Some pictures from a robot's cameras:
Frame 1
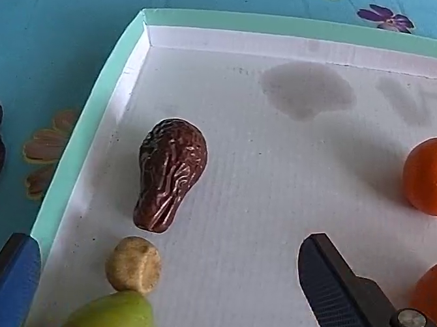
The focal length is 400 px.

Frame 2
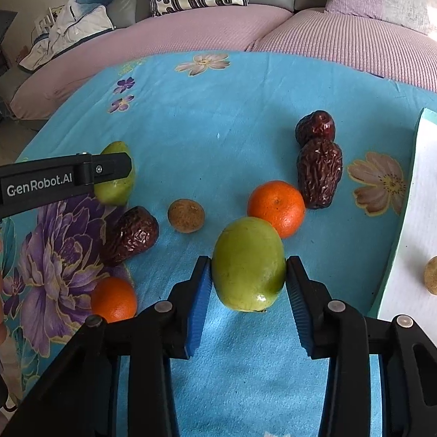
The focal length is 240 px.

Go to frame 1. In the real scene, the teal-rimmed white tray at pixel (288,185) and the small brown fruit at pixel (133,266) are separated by 3.5 inches, point to point.
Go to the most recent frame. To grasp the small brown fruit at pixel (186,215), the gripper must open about 1.1 inches.
